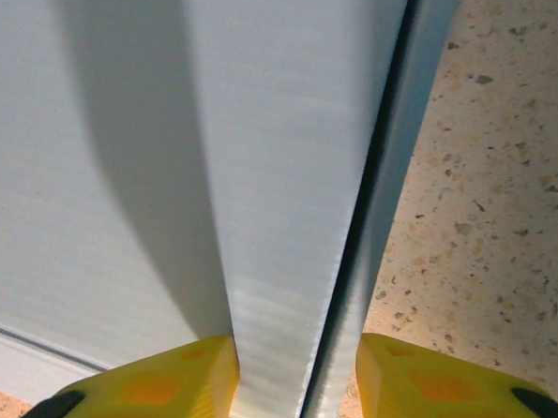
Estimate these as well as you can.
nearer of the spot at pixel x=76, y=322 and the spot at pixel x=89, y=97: The spot at pixel x=89, y=97.
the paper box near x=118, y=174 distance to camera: 9.4 centimetres.
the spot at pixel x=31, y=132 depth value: 9.8 centimetres.
